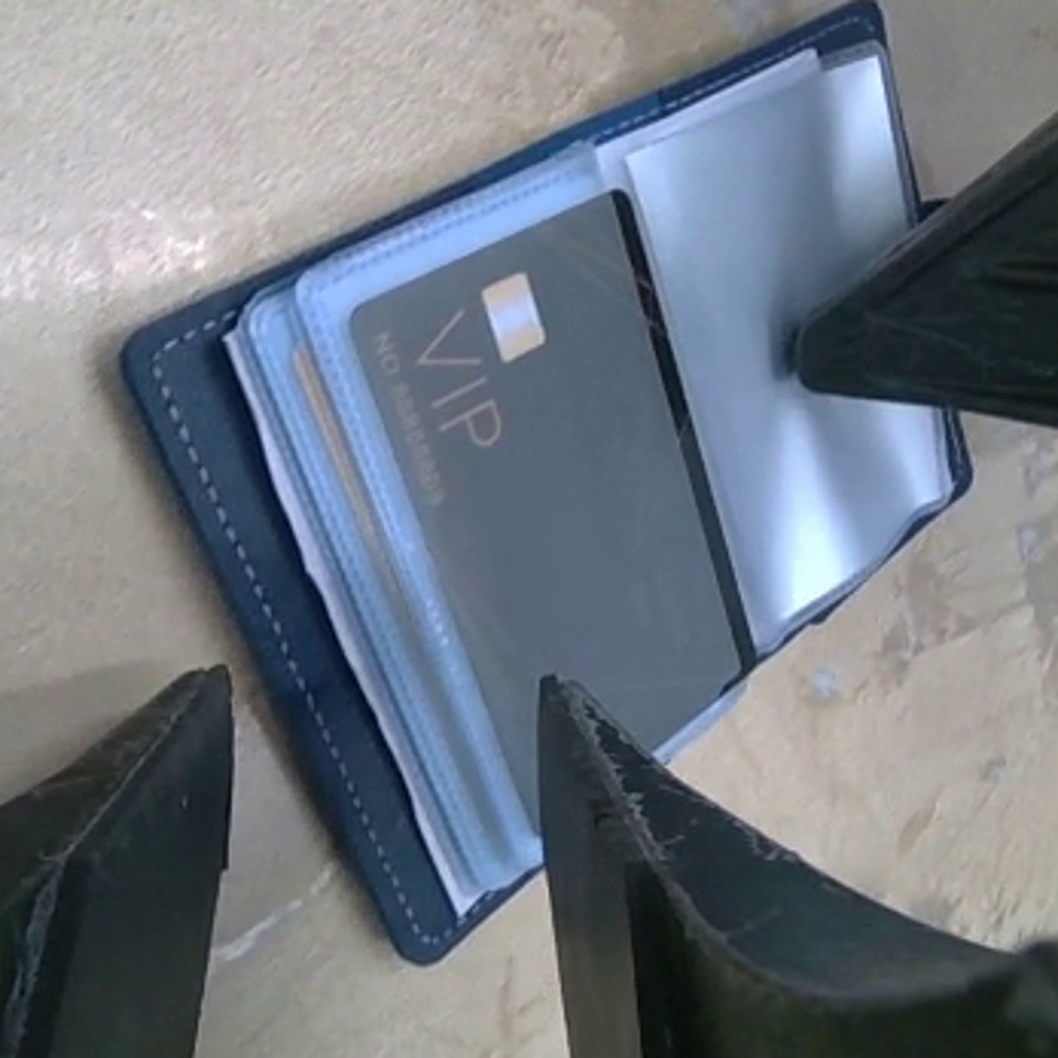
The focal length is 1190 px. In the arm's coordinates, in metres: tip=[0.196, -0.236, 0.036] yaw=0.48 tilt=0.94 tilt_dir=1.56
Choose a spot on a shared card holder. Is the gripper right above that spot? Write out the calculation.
Shared card holder: at (614, 184)
Where the gripper would land: (304, 676)
Gap right in the picture ≈ 0.054 m
Gap up in the picture ≈ 0.073 m
Picture right, in the arm's axes = (cos(yaw), sin(yaw)) = (cos(0.48), sin(0.48)) = (0.887, 0.462)
Picture up, in the arm's axes = (-sin(yaw), cos(yaw)) = (-0.462, 0.887)
Move = gap right × picture right + gap up × picture up = 0.054 × (0.887, 0.462) + 0.073 × (-0.462, 0.887) = (0.014, 0.090) m
Goal = tip + move = (0.196, -0.236) + (0.014, 0.090) = (0.210, -0.146) m
Distance to move = √(0.014² + 0.090²) = 0.091 m
Lined up (within 0.02 m)? 0.091 ≥ 0.02, so no
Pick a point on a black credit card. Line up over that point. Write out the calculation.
Black credit card: at (519, 367)
Where the gripper would land: (304, 676)
Gap right in the picture ≈ 0.035 m
Gap up in the picture ≈ 0.044 m
Picture right, in the arm's axes = (cos(yaw), sin(yaw)) = (cos(0.48), sin(0.48)) = (0.887, 0.462)
Picture up, in the arm's axes = (-sin(yaw), cos(yaw)) = (-0.462, 0.887)
Move = gap right × picture right + gap up × picture up = 0.035 × (0.887, 0.462) + 0.044 × (-0.462, 0.887) = (0.011, 0.055) m
Goal = tip + move = (0.196, -0.236) + (0.011, 0.055) = (0.207, -0.181) m
Distance to move = √(0.011² + 0.055²) = 0.056 m
Already lined up (within 0.02 m)? 0.056 ≥ 0.02, so no
